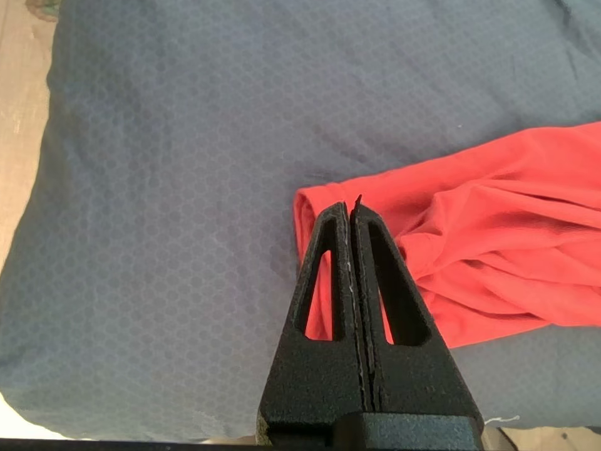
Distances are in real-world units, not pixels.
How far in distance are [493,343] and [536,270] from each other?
0.06 m

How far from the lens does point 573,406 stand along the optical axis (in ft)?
1.03

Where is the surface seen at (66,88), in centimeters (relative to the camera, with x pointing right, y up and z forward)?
(-14.1, 8.3, 24.9)

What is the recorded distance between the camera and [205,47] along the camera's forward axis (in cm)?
25.3

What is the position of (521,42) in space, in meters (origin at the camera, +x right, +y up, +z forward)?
(0.180, 0.148, 0.325)

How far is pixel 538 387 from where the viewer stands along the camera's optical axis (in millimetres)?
301

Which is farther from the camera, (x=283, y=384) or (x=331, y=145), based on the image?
(x=331, y=145)

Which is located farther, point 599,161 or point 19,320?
point 599,161

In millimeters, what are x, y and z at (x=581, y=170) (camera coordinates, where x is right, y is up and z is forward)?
(200, 39, 282)

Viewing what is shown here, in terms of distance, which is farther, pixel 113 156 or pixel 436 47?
pixel 436 47

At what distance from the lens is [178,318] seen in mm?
232

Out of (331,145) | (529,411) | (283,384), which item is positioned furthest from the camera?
(529,411)

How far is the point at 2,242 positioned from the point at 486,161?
2.449ft

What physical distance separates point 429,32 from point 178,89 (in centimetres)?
18.7

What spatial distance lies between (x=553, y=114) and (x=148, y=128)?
304 mm

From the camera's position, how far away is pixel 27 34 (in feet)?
2.42

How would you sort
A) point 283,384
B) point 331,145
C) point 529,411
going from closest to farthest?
point 283,384
point 331,145
point 529,411

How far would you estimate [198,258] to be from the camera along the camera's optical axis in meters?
0.23

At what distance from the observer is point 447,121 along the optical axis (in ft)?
0.96

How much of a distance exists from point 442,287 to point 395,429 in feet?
0.62

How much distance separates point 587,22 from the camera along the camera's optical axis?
0.35 m

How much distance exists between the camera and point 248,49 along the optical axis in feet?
0.85

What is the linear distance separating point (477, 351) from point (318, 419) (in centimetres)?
25.4
